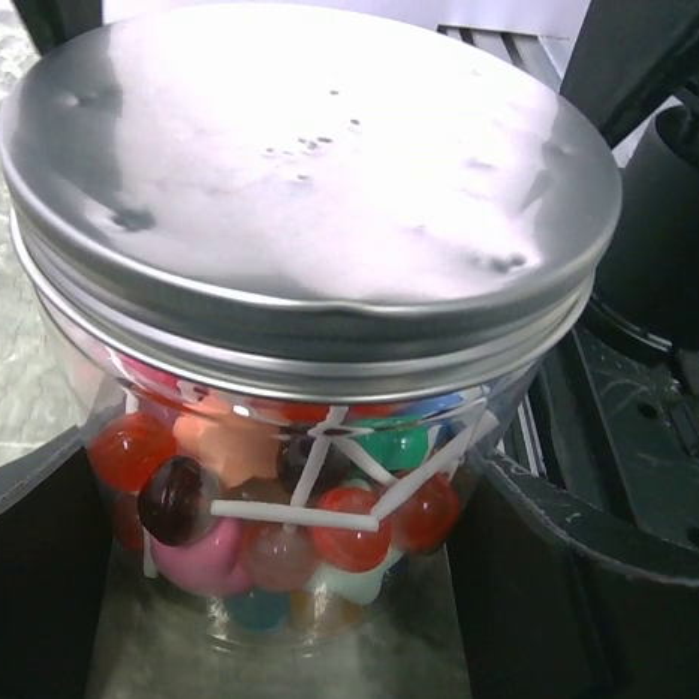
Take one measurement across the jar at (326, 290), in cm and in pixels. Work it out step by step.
Physical span ≈ 7.7 cm
Edges: (70, 381), (619, 188)
Span in pixels = √((619 - 70)² + (381 - 188)²) = 582 px
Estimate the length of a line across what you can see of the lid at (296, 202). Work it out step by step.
Physical span ≈ 6.9 cm
Edges: (3, 165), (606, 241)
Span in pixels = √((606 - 3)² + (241 - 165)²) = 608 px
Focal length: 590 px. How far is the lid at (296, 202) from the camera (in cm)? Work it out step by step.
Depth = focal length × physical span / span in pixels = 590 × 6.9 / 608 = 6.7 cm
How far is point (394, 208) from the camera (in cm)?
6.6
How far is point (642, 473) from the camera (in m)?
0.16
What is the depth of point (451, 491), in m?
0.10
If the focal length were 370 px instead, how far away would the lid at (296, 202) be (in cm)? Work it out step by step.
Depth = focal length × physical span / span in pixels = 370 × 6.9 / 608 = 4.2 cm
